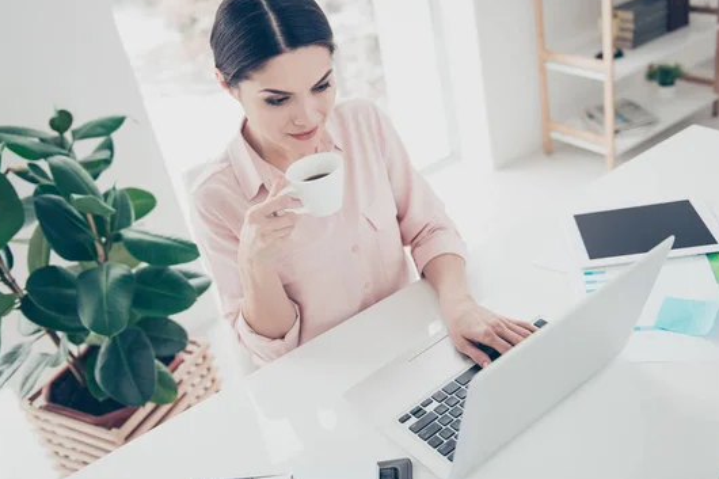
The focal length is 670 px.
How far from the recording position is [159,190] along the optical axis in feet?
7.41

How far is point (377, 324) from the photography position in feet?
3.90

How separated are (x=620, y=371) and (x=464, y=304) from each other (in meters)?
0.27

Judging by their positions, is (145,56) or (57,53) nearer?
(57,53)

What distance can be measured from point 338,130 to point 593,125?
2.09m

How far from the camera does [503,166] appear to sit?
10.7ft

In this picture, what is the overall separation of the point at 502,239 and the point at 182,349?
84cm

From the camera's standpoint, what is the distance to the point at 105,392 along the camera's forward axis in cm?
156

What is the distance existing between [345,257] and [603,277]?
47 cm

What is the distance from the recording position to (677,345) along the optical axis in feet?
3.34

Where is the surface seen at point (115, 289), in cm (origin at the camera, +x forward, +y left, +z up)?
(138, 50, -10)

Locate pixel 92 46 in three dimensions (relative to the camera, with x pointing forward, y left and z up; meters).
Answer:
(2.02, 0.80, 0.58)

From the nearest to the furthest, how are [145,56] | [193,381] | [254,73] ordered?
1. [254,73]
2. [193,381]
3. [145,56]

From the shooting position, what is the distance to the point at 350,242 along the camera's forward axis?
132 cm

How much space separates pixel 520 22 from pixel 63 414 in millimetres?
2422

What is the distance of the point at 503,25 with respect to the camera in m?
2.95

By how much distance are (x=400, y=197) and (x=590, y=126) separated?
1.99 metres

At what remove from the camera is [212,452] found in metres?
1.00

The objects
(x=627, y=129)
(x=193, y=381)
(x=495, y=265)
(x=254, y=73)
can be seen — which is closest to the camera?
(x=254, y=73)

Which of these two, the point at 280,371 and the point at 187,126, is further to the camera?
the point at 187,126

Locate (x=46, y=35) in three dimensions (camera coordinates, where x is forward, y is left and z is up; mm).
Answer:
(1933, 899, 585)

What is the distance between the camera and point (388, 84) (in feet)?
10.6

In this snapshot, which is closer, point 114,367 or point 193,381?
point 114,367
